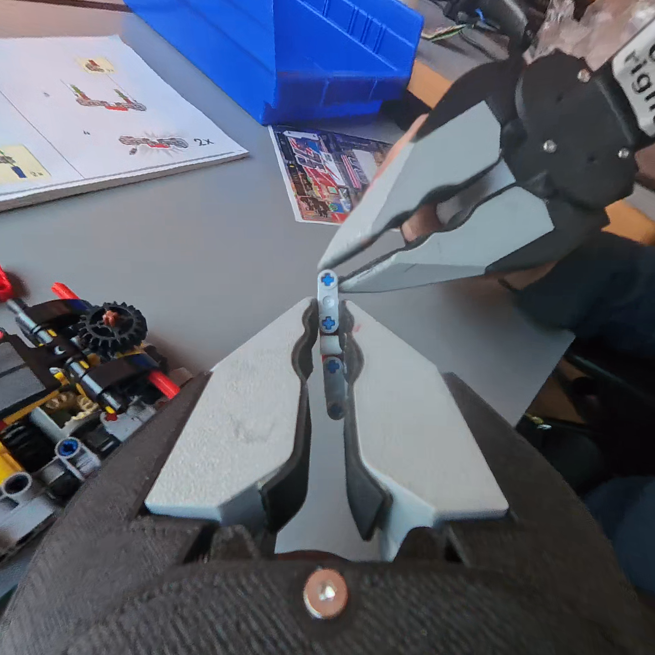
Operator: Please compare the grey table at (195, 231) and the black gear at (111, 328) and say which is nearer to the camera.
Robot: the black gear
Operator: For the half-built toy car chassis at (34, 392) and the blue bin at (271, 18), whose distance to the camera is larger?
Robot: the blue bin
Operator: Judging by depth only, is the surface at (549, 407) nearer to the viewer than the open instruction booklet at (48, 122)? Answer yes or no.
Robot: no
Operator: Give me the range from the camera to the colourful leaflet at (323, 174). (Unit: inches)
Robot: 13 in
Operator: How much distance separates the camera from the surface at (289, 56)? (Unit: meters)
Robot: 0.49 m
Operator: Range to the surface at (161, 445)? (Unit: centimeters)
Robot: 8 cm
